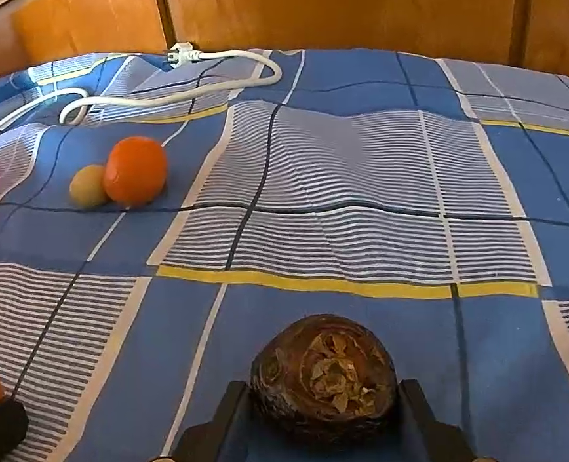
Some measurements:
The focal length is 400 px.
Say the depth of the brown fruit at <325, 384>. Tell me briefly.
I'd say 3.9 in.
Say the depth of point <121, 437>. Tell me briefly.
I'd say 4.3 in.
Say the depth of point <165, 10>. Tell me briefly.
I'd say 15.8 in.
Say the depth of the bed at <528, 220>. Tell me briefly.
I'd say 6.6 in.
Say the depth of point <181, 27>. Tell me briefly.
I'd say 16.2 in.
Say the depth of point <567, 340>. Tell me briefly.
I'd say 4.5 in.
If I drew a straight line from the bed at <528, 220> to the brown fruit at <325, 384>, how long would it be? Tell me briefly.
About 5.3 in apart.
What's the 3D distance point <400, 32> to point <165, 10>? Tell me briefly.
Just about 10.3 in.
